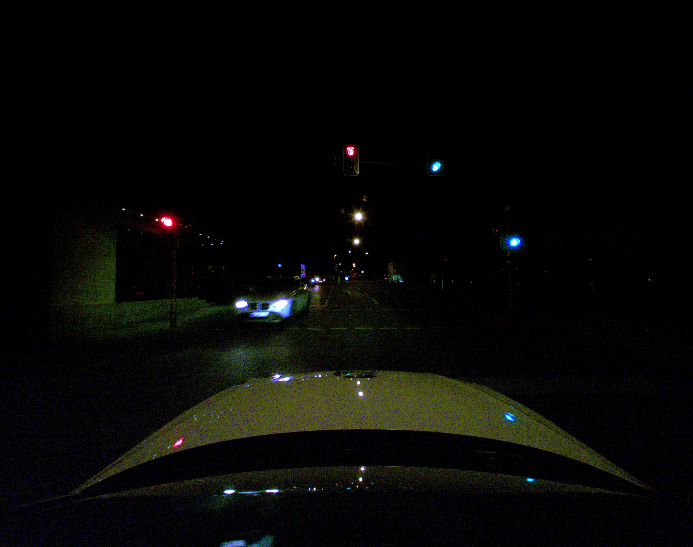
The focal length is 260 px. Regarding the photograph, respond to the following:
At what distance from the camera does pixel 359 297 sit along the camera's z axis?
17717mm

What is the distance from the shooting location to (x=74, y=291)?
246 inches

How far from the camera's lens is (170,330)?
7094mm

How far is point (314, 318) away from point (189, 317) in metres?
4.36

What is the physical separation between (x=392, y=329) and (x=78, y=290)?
7.93m

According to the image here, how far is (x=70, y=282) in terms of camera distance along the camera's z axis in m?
6.18

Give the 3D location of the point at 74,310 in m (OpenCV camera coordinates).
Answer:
(-6.70, 0.91, 6.27)

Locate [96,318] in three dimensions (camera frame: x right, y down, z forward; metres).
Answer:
(-6.65, 1.20, 6.77)

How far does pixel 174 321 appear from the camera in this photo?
7538mm

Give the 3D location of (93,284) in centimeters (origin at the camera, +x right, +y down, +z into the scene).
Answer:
(-670, 32, 673)

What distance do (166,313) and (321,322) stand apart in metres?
5.78

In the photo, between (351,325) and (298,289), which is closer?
(351,325)

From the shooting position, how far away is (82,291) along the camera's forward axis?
6.44 meters

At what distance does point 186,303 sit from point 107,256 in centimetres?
365

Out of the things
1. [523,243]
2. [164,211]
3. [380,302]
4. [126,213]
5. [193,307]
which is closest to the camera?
[126,213]

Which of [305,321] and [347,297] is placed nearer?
[305,321]

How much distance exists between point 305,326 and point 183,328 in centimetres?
347

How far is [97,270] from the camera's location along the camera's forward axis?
22.5ft

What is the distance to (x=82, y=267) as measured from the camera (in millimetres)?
6459

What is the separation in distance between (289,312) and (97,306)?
4952mm

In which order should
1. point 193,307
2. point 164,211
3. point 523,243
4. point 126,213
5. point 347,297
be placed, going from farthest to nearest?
point 523,243
point 347,297
point 193,307
point 164,211
point 126,213

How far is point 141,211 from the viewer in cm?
682

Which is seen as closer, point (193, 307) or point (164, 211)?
point (164, 211)
